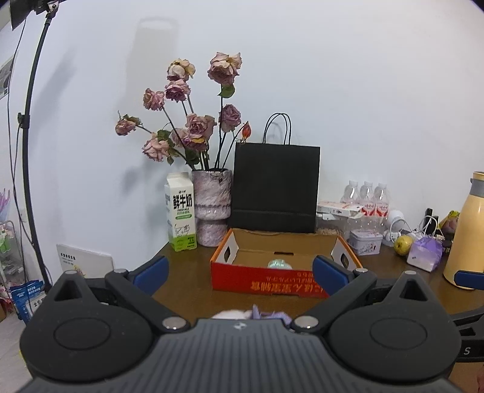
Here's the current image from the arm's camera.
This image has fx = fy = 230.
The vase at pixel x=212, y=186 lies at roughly 653 millimeters from the camera.
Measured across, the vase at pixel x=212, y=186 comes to 109 millimeters.
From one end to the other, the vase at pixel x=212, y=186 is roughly 239 millimeters.
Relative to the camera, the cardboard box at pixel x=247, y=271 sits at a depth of 442 millimeters.
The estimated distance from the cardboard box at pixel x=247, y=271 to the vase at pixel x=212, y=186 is 296 millimeters.
